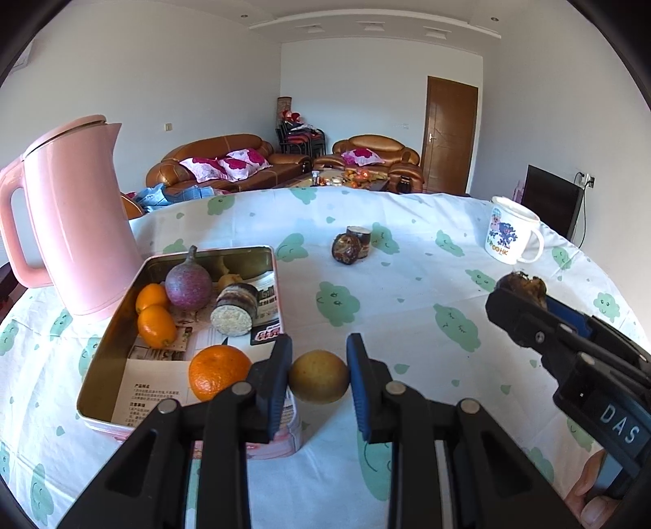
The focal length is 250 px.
Operator: Check whether the distance from the camera to the yellow-green fruit at (320, 377) exceeds 6 cm. Return JSON.
Robot: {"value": true}
Operator: What's the depth to the surface at (250, 71), in cm? Return JSON.
Robot: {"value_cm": 275.0}
Operator: Which object lies further away from the lens, the surface at (232, 229) or the surface at (172, 99)? Return JSON.
Robot: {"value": "surface at (172, 99)"}
Operator: Tell which is farther away: the surface at (195, 311) or the surface at (483, 360). Return JSON.
Robot: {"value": "surface at (195, 311)"}
Operator: Let me know how far beyond the surface at (363, 318) the surface at (405, 175) sits along the viewing direction. Use cm. Return JSON.
Robot: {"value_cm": 268.5}
